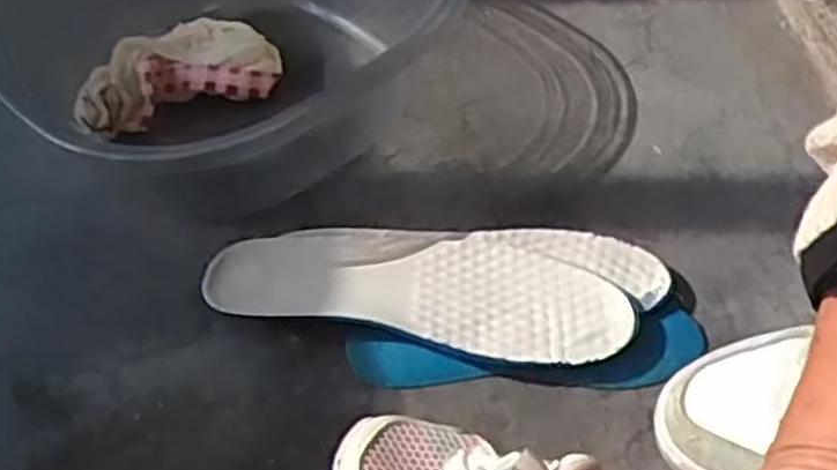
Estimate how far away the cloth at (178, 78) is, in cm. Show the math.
Endpoints: (73, 104), (278, 48)
True size: about 15.4 cm
Size in the image = sqrt((278 - 73)^2 + (104 - 48)^2) = 213 px
Focal length: about 900 px
Depth = focal length * true size / size in the image = 900 * 15.4 / 213 = 65.1 cm
